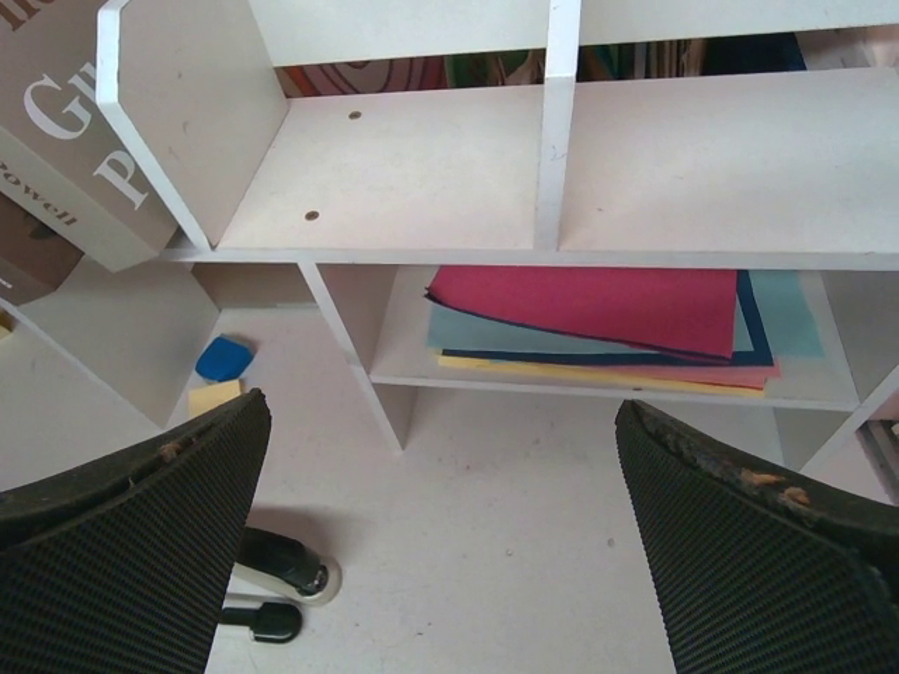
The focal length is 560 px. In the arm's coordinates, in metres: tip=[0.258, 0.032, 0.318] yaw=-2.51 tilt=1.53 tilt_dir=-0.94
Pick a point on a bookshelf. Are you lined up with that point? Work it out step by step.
Bookshelf: pixel (559, 172)
Going straight down, the gripper lands at: (509, 632)
Gap right in the picture ≈ 0.045 m
Gap up in the picture ≈ 0.118 m
Picture right, in the arm's axes = (cos(yaw), sin(yaw)) = (cos(-2.51), sin(-2.51)) = (-0.807, -0.590)
Picture up, in the arm's axes = (-sin(yaw), cos(yaw)) = (0.590, -0.807)
Move = gap right * picture right + gap up * picture up = 0.045 * (-0.807, -0.590) + 0.118 * (0.590, -0.807) = (0.033, -0.122) m
New position = tip + move = (0.258, 0.032) + (0.033, -0.122) = (0.291, -0.090) m
Distance to move = sqrt(0.033^2 + (-0.122)^2) = 0.126 m
Lined up (within 0.02 m)? 0.126 >= 0.02, so no
